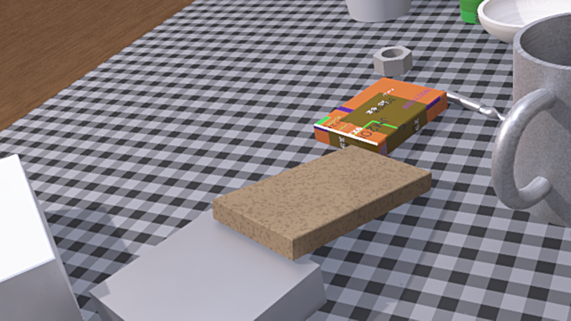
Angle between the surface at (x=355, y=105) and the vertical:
90°
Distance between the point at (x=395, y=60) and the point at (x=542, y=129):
20.1 centimetres
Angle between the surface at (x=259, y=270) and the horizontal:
0°
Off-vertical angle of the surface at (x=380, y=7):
9°
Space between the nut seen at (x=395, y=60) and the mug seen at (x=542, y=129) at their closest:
14.9 centimetres
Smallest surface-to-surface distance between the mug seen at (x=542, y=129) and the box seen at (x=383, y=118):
7.6 centimetres
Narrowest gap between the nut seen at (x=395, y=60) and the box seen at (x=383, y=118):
2.6 centimetres
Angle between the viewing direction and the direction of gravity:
58°
